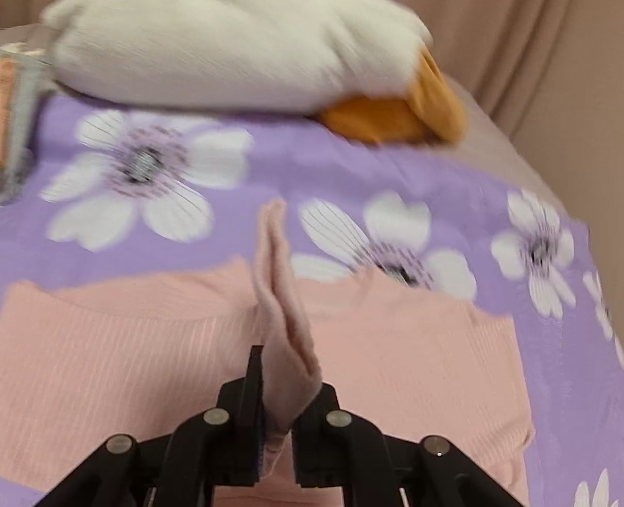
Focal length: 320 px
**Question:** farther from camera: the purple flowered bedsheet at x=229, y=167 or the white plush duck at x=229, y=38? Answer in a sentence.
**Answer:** Depth comparison of the purple flowered bedsheet at x=229, y=167 and the white plush duck at x=229, y=38: the farther is the purple flowered bedsheet.

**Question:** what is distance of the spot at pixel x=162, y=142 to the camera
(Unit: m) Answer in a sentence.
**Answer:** From the viewpoint of this photo, the spot at pixel x=162, y=142 is 0.318 meters away.

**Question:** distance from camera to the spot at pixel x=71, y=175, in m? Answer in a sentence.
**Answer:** The camera is separated from the spot at pixel x=71, y=175 by 0.300 meters.

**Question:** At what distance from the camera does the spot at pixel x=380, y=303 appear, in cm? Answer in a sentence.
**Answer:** Looking through the camera, the spot at pixel x=380, y=303 is about 29.5 centimeters away.

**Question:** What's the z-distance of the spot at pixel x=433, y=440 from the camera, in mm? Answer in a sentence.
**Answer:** The estimated depth of the spot at pixel x=433, y=440 from the camera is 67 millimeters.

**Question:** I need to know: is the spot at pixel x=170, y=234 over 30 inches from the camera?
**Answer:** No.

